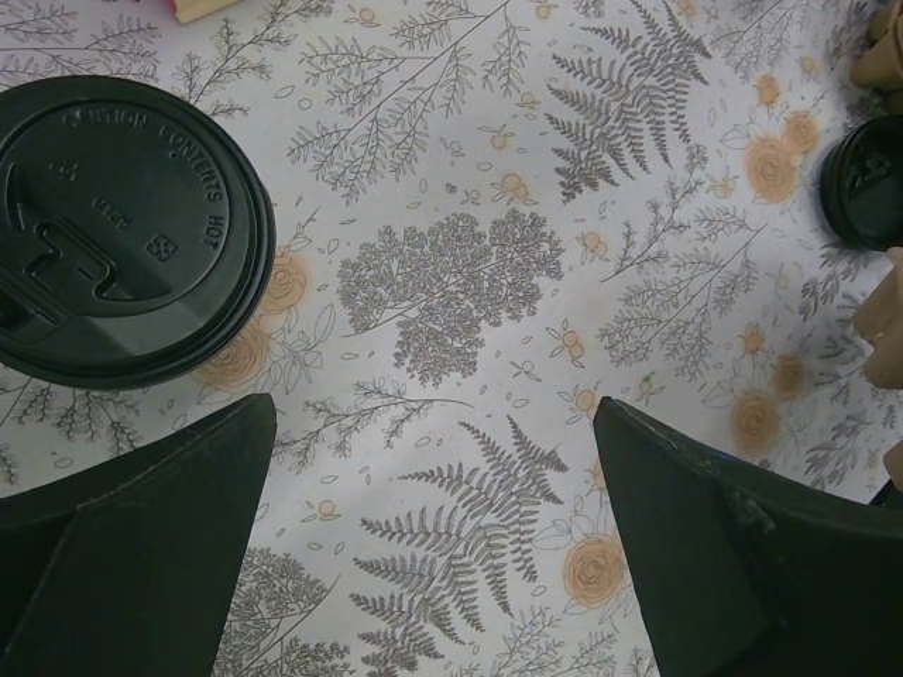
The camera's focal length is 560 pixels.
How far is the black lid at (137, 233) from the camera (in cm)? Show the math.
True size ≈ 8.5 cm
Opposite edges: (137, 83), (137, 385)
Apparent size = 385 - 83 = 302 px
Depth = focal length · true size / apparent size = 560 · 8.5 / 302 = 15.8 cm
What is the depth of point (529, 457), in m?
0.311
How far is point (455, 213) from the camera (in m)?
0.304
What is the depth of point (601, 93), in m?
0.336
